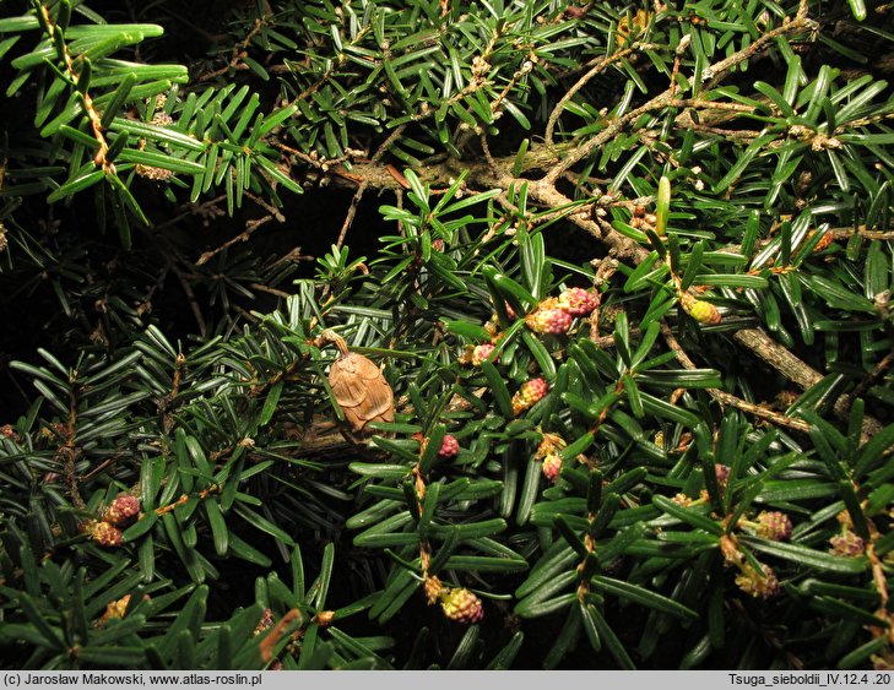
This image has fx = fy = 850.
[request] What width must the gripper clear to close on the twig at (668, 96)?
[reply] My estimate is 3mm.
